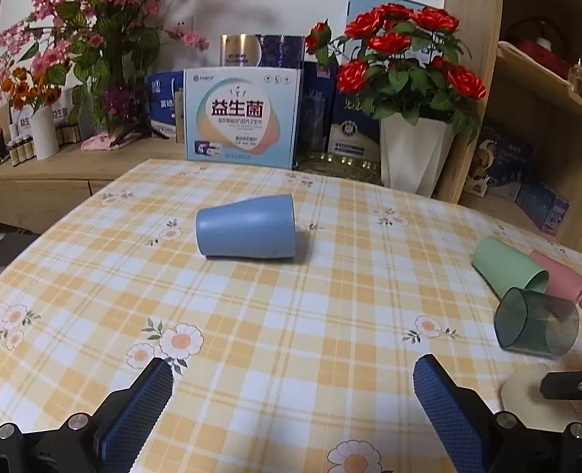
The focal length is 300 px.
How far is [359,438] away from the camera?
175mm

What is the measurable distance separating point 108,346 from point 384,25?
610mm

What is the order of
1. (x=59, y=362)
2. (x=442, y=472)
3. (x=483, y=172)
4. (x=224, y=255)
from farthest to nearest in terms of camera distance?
(x=483, y=172)
(x=224, y=255)
(x=59, y=362)
(x=442, y=472)

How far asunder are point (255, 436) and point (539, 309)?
0.293 meters

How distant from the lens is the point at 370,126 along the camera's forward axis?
774mm

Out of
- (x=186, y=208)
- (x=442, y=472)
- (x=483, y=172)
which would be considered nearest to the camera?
(x=442, y=472)

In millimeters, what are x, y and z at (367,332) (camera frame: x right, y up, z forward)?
(72, -89, 265)

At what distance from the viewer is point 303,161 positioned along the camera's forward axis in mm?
735

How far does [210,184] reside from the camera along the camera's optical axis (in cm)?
51.8

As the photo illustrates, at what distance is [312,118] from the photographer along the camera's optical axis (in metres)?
0.752

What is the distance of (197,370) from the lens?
21.2 cm

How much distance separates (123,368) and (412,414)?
239mm

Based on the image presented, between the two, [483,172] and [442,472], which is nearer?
[442,472]

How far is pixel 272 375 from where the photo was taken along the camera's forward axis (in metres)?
0.217

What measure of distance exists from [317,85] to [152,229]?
56.9 centimetres

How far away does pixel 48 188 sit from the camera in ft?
2.312

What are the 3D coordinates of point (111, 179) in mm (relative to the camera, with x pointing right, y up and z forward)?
(-453, 158, 657)

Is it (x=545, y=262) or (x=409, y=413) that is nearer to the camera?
(x=409, y=413)

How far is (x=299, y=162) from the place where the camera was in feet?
2.373

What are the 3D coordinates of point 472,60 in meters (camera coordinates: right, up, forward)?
(0.365, 0.375, 0.453)

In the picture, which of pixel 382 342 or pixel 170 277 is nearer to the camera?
pixel 382 342

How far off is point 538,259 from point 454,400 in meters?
0.407

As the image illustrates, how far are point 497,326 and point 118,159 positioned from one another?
92.6 centimetres
